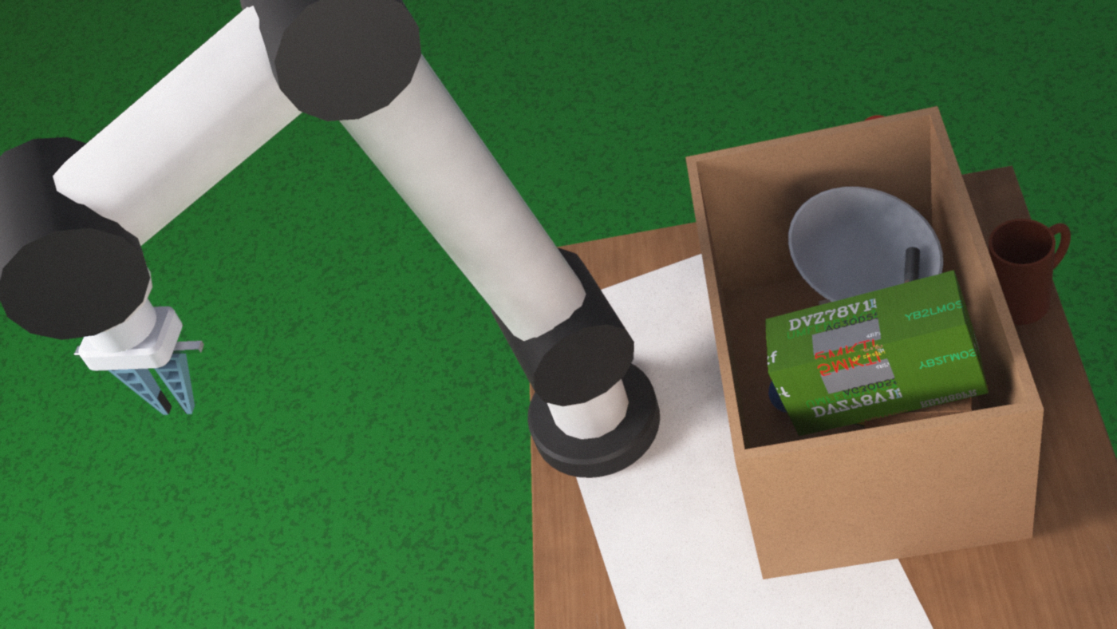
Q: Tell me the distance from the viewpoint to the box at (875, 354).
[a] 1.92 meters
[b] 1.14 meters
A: [b]
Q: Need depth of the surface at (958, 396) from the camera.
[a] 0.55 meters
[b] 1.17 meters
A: [b]
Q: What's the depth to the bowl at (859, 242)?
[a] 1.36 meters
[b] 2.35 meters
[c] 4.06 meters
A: [a]
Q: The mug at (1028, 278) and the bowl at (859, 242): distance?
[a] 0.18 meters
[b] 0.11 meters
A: [a]
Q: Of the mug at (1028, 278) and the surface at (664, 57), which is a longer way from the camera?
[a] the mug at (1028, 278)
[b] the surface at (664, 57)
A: [b]
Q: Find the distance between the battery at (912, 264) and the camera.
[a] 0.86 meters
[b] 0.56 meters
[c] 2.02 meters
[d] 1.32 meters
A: [d]
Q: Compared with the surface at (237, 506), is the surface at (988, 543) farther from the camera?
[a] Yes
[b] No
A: [b]
